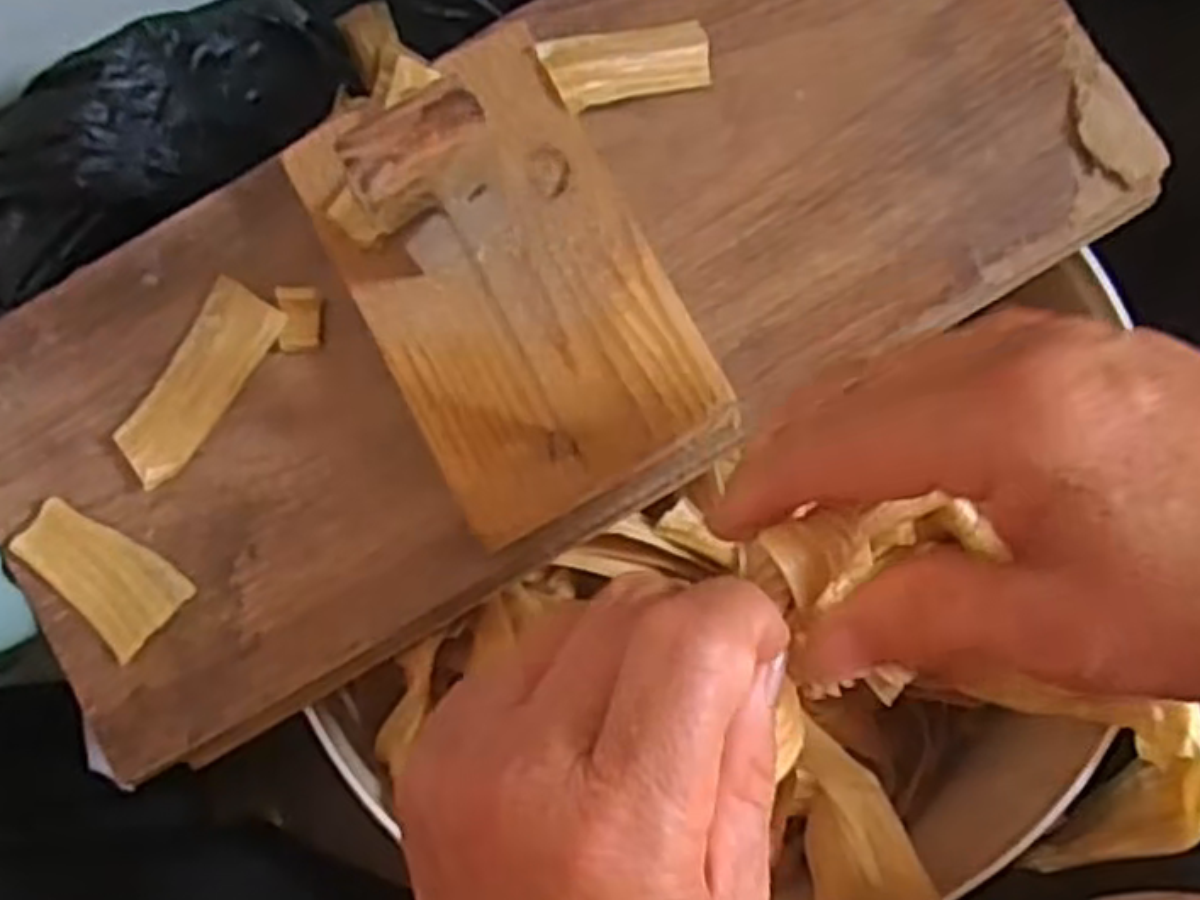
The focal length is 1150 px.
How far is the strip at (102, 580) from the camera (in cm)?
37.1
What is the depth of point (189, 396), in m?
0.374
